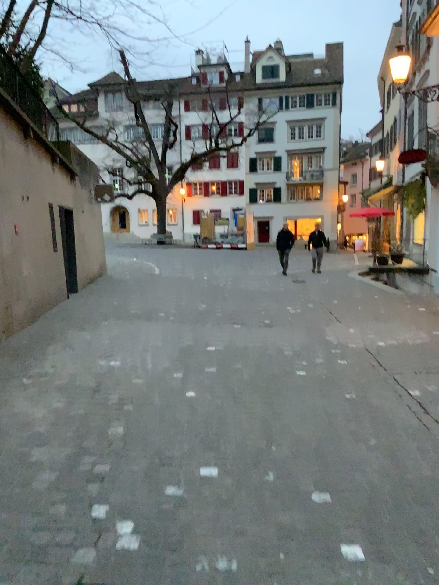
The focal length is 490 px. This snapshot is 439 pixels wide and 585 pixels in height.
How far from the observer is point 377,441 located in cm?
323

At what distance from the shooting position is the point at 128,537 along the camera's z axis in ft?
7.07

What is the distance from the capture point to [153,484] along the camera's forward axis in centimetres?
261

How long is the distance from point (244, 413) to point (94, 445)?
1.16 meters

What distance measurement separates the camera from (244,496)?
2516 millimetres

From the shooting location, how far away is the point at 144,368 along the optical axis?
15.9 feet

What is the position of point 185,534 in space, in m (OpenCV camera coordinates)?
(-0.15, 1.11, 2.17)

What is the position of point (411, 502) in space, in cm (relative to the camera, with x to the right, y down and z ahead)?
(99, 111, 249)

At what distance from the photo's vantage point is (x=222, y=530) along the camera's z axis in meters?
2.22

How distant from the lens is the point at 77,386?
425 cm

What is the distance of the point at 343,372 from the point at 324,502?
245 cm

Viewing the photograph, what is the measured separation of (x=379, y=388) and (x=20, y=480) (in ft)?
10.0

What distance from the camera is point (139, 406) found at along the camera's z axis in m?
3.78

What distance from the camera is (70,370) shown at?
4.74 meters

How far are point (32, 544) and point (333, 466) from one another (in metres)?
1.67

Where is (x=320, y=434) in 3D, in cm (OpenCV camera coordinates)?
(70, 102, 333)
